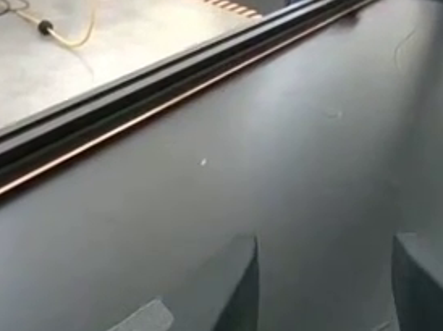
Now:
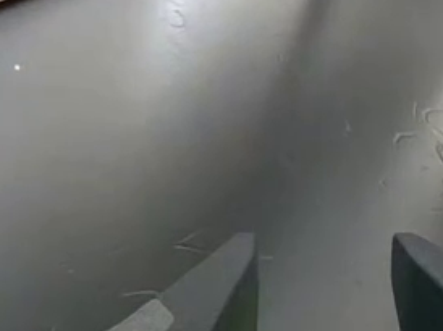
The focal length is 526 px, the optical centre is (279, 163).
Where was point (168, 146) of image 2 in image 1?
[344, 239]
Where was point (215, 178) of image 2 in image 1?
[391, 272]
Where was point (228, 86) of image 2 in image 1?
[388, 177]
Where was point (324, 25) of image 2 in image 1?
out of view
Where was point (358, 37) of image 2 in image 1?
out of view
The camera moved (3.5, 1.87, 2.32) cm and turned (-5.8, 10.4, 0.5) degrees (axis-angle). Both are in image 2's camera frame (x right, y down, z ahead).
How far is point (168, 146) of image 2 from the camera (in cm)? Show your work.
In image 1: (344, 239)
Lens distortion: small
Without the rotation = (344, 239) rotated by (5.8, -10.4, -0.5) degrees = (248, 185)
Parallax in x = 248 - 168 = 80 px
Pixels from centre = 248 - 279 = -31 px
Depth = (focal length * move right - pixels from centre * move ahead) / parallax = (526 * 3.5 - (-31) * 2.32) / 80 = (1841 - (-71.92)) / 80 = 1912.92 / 80 = 23.9 cm
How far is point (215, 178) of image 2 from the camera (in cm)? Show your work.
In image 1: (391, 272)
Lens distortion: small
Without the rotation = (391, 272) rotated by (5.8, -10.4, -0.5) degrees = (294, 215)
Parallax in x = 294 - 215 = 79 px
Pixels from centre = 294 - 279 = 15 px
Depth = (focal length * move right - pixels from centre * move ahead) / parallax = (526 * 3.5 - 15 * 2.32) / 79 = (1841 - 34.8) / 79 = 1806.2 / 79 = 22.9 cm
